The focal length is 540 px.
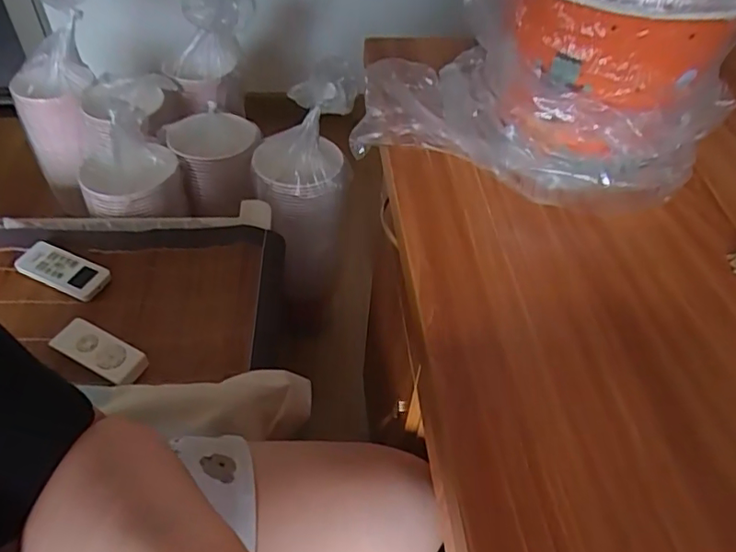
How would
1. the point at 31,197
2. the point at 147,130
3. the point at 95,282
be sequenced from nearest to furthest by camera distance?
1. the point at 95,282
2. the point at 147,130
3. the point at 31,197

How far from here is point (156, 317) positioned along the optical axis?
0.704 meters

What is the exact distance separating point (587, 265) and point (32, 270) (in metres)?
0.700

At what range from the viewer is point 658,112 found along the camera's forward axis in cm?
37.6

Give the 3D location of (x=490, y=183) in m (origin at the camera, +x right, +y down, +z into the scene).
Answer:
(0.091, -0.069, 0.411)

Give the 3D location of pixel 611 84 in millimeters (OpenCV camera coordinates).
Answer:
(159, -126, 363)

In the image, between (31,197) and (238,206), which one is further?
(31,197)

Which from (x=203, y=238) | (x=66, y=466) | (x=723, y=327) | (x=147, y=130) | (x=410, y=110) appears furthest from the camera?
(x=147, y=130)

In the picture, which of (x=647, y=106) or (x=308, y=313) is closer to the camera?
(x=647, y=106)

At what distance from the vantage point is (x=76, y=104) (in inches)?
38.98

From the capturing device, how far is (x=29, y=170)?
148.9 centimetres

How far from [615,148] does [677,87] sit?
0.176ft

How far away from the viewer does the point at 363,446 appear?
0.539 meters

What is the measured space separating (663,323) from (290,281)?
2.645ft

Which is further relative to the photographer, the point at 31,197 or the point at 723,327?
the point at 31,197

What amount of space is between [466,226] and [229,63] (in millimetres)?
806

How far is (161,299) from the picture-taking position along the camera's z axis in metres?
0.719

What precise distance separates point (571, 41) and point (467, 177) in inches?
4.44

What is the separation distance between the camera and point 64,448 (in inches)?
12.24

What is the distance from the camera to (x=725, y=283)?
1.214 ft

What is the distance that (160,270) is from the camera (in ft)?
2.455

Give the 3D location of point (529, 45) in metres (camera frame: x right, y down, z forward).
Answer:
(0.111, -0.158, 0.378)

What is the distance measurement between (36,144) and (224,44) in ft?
1.417
